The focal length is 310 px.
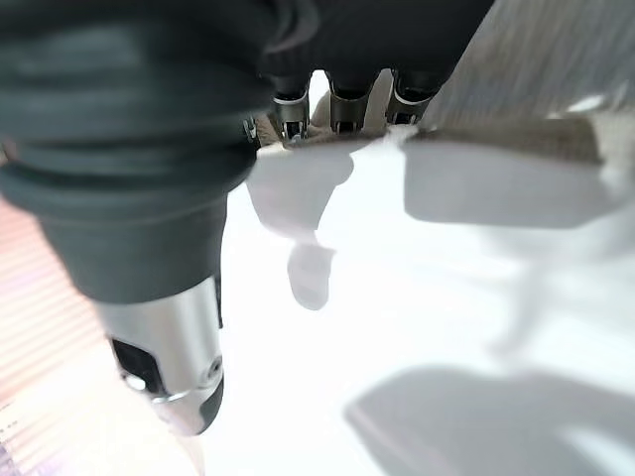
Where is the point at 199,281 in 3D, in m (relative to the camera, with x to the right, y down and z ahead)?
(-0.023, 0.006, 0.071)

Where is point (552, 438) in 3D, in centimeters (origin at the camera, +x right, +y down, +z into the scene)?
(9.0, 6.7, 11.3)

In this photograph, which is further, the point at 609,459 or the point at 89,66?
the point at 609,459

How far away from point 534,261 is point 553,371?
0.135 feet

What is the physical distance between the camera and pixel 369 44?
0.232 feet

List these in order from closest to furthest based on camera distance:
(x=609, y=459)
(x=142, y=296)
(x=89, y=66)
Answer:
(x=89, y=66), (x=142, y=296), (x=609, y=459)

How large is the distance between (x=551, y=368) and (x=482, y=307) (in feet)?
0.099

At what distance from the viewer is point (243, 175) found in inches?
2.49

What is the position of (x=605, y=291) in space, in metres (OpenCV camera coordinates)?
(0.105, 0.013, 0.109)

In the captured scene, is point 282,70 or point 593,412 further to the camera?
point 593,412

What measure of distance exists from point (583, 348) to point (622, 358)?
0.011 metres

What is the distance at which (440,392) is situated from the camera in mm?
135

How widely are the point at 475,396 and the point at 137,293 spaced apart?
5.21 inches

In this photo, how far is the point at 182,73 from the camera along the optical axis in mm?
46

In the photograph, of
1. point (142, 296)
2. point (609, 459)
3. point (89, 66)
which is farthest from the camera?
point (609, 459)

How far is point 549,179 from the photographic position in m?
0.110

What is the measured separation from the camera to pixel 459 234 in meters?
0.125

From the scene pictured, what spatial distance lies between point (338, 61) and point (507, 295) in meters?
0.107

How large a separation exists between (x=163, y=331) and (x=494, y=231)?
0.119 meters

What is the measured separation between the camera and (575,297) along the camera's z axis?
0.372 ft

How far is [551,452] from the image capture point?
0.112 meters

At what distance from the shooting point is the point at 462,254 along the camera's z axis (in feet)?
0.419
